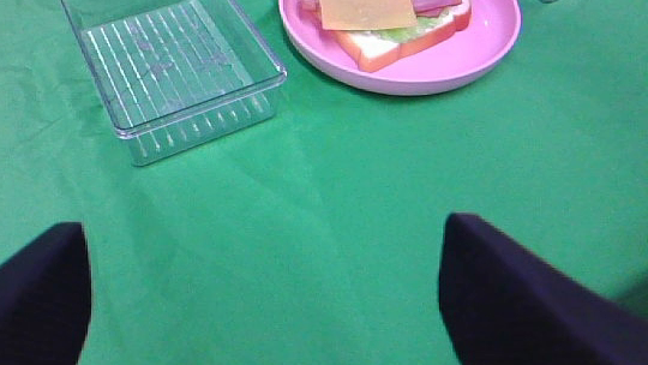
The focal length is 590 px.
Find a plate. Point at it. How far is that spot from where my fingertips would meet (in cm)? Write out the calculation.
Where the fingertips would meet: at (261, 259), depth ≈ 12.1 cm
Plate: at (451, 64), depth ≈ 51.1 cm
Ahead = object depth − fingertip depth = 51.1 − 12.1 = 39.0 cm
Right of the fingertips ≈ 16.4 cm
Down from the fingertips ≈ -6.5 cm
Total distance = √(ahead² + right² + down²) = √(39.0² + 16.4² + (-6.5)²) = 42.8 cm
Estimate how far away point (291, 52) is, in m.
0.530
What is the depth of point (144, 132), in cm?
41.4
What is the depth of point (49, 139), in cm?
46.3
